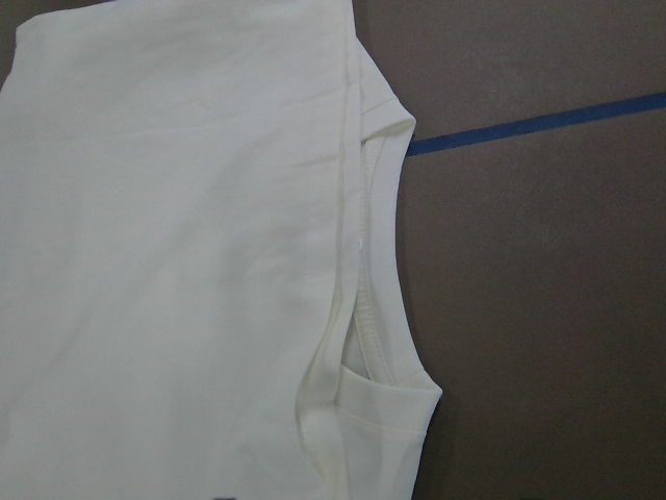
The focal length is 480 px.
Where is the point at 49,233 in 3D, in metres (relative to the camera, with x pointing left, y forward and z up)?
(0.205, 0.345, 0.010)

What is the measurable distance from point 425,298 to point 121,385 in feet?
0.622

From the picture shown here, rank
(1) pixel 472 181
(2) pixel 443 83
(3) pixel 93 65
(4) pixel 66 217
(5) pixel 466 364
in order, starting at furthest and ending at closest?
(3) pixel 93 65 > (4) pixel 66 217 > (2) pixel 443 83 > (1) pixel 472 181 > (5) pixel 466 364

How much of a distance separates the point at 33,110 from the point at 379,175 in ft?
1.000

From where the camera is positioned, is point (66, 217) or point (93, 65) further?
point (93, 65)

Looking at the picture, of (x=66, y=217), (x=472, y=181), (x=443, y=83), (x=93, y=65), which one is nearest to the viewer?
(x=472, y=181)

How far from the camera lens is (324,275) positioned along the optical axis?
0.282m

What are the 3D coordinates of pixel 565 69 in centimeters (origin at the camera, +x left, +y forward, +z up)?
(-14.4, 30.0, 11.2)

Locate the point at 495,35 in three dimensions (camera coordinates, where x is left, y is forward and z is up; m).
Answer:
(-0.108, 0.321, 0.142)

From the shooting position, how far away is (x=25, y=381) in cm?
30.6

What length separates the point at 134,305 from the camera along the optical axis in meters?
0.308

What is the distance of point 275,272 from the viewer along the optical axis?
293mm

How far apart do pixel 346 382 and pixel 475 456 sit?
0.074 m

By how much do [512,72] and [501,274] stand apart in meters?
0.137

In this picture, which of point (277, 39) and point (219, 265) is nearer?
point (219, 265)

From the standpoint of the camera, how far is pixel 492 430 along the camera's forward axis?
0.237 metres

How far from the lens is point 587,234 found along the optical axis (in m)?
0.260

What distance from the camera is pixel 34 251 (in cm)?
34.2

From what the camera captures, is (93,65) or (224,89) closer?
(224,89)

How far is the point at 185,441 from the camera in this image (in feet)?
0.885

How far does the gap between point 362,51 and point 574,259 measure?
202mm

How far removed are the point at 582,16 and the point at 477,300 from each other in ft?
0.669

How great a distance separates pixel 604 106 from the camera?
0.932ft
